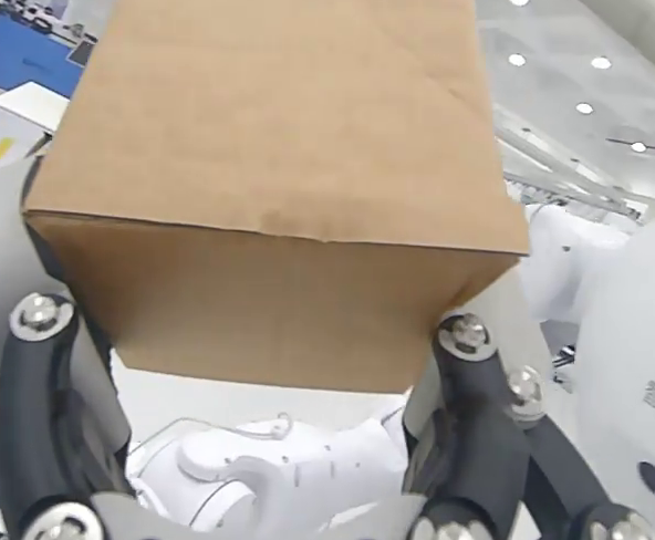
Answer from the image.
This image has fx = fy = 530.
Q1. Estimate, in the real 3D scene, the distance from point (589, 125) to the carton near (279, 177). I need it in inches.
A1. roughly 325.9 inches

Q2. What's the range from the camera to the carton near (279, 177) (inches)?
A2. roughly 3.3 inches

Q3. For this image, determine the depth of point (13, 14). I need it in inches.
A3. roughly 201.0 inches

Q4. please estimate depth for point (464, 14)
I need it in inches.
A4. roughly 4.2 inches

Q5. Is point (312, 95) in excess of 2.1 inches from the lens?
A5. yes

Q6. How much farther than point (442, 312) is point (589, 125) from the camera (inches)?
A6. roughly 284.5 inches

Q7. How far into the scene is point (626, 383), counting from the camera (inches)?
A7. roughly 14.7 inches

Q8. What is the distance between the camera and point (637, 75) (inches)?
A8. roughly 275.5 inches

